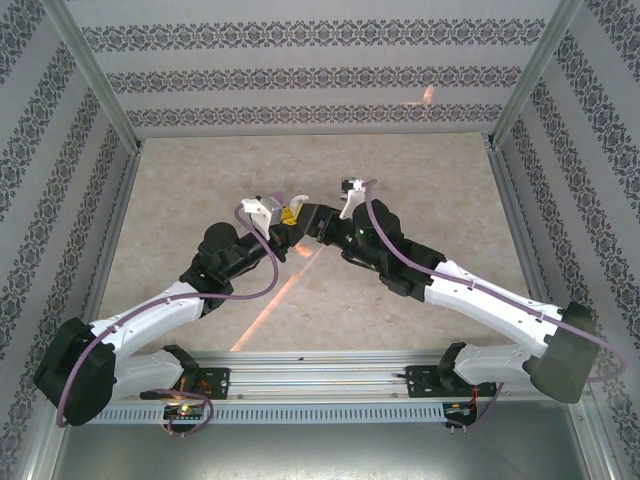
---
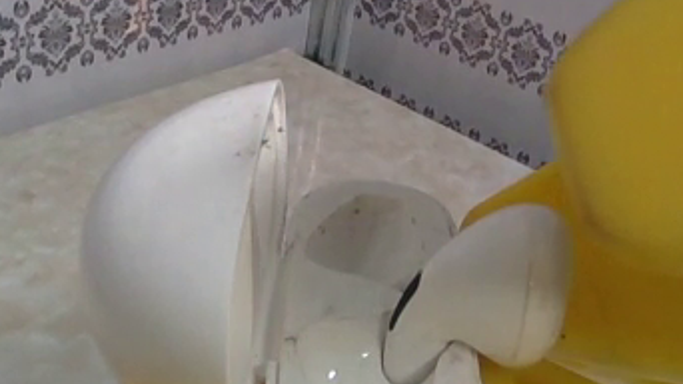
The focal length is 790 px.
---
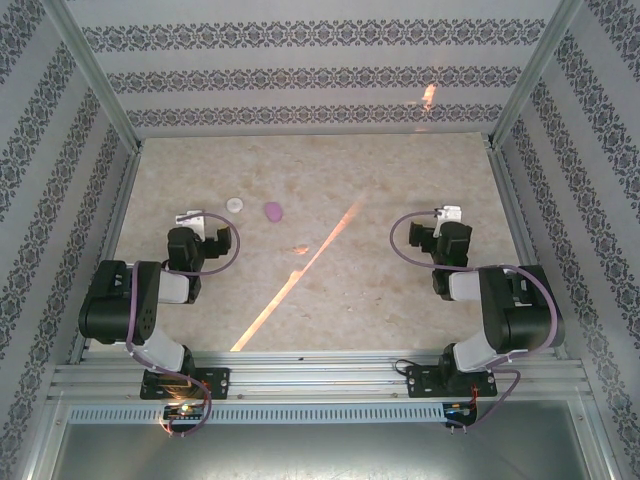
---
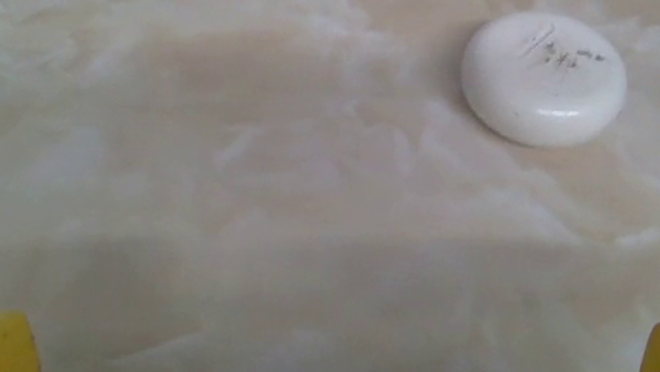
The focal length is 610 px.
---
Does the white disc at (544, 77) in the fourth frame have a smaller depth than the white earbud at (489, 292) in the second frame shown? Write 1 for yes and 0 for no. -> 0
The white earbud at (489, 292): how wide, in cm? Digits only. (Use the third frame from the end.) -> 1.5
